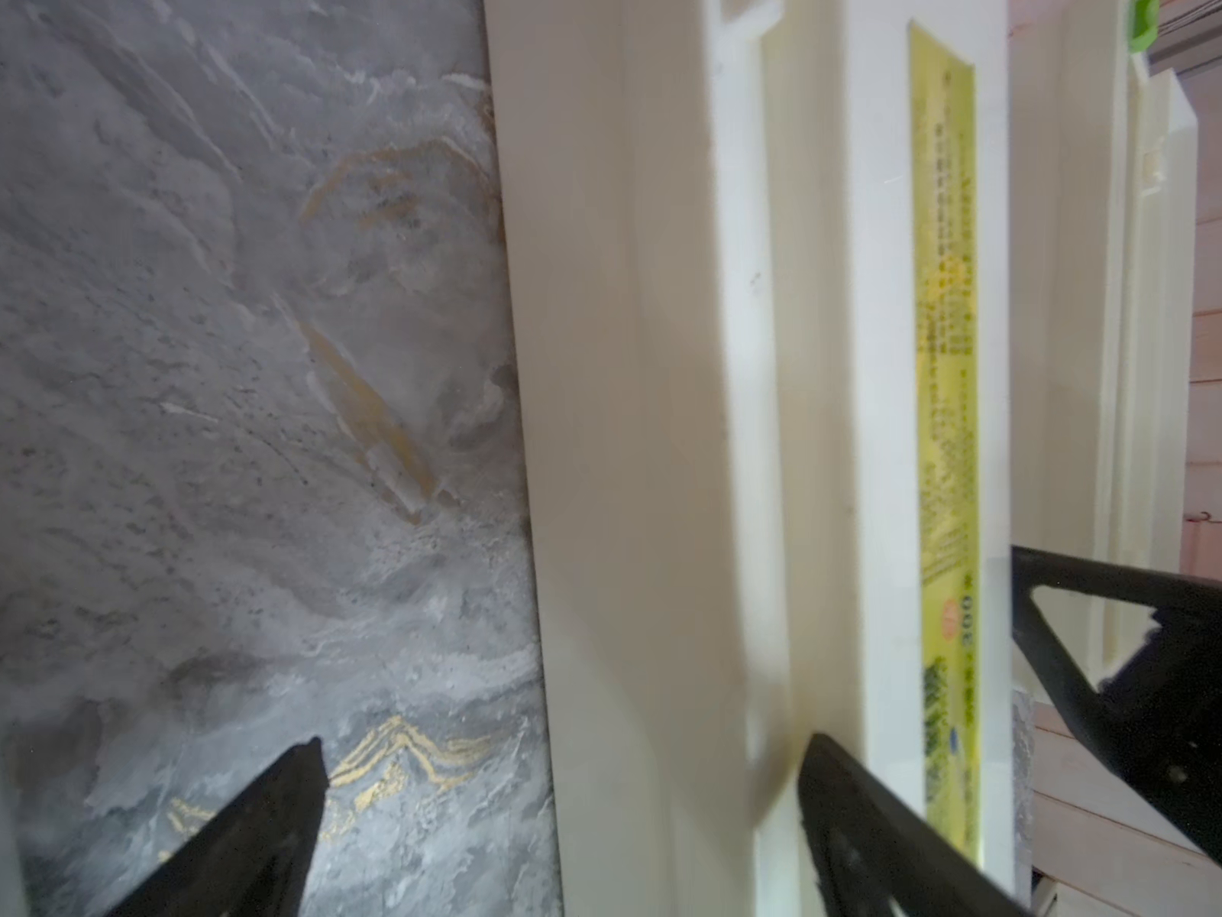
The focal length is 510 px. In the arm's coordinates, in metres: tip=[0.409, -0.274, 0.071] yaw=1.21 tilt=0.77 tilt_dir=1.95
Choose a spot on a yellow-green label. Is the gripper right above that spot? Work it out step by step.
Yellow-green label: pixel (942, 78)
Spot straight below the gripper: (444, 674)
Gap right in the picture ~ 0.059 m
Gap up in the picture ~ 0.119 m
Picture right, in the arm's axes = (cos(yaw), sin(yaw)) = (cos(1.21), sin(1.21)) = (0.353, 0.936)
Picture up, in the arm's axes = (-sin(yaw), cos(yaw)) = (-0.936, 0.353)
Move = gap right * picture right + gap up * picture up = 0.059 * (0.353, 0.936) + 0.119 * (-0.936, 0.353) = (-0.091, 0.097) m
Target = tip + move = (0.409, -0.274) + (-0.091, 0.097) = (0.318, -0.177) m
Length of the move = sqrt((-0.091)**2 + 0.097**2) = 0.133 m
Lined up (within 0.02 m)? 0.133 >= 0.02, so no
